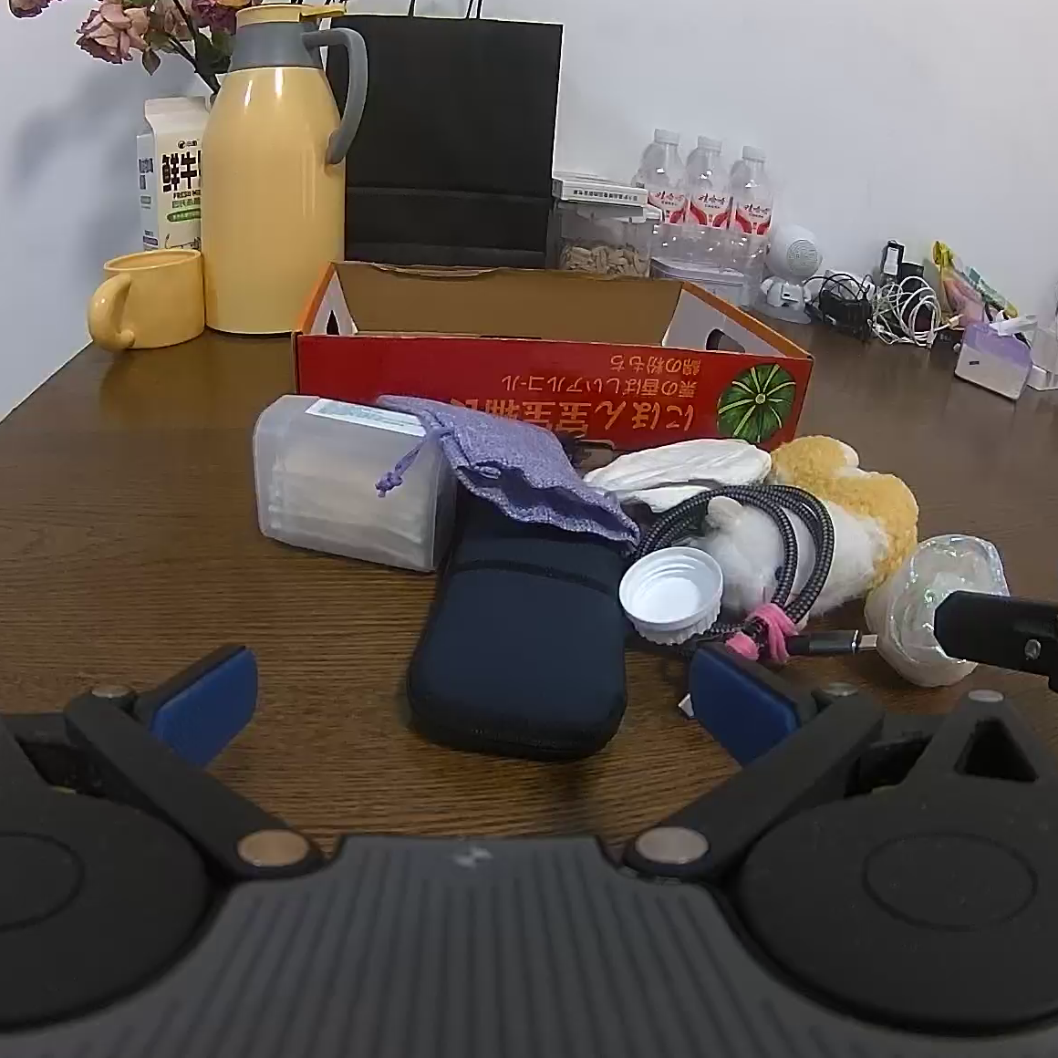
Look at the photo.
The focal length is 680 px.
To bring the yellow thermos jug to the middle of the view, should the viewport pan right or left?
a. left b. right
a
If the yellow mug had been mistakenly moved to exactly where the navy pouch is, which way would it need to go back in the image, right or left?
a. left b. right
a
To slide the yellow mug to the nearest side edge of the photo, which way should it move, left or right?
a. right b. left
b
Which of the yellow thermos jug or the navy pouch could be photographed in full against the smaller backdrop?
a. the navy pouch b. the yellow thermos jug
a
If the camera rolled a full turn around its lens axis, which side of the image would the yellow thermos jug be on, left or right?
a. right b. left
b
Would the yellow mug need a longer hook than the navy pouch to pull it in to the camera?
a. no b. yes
b
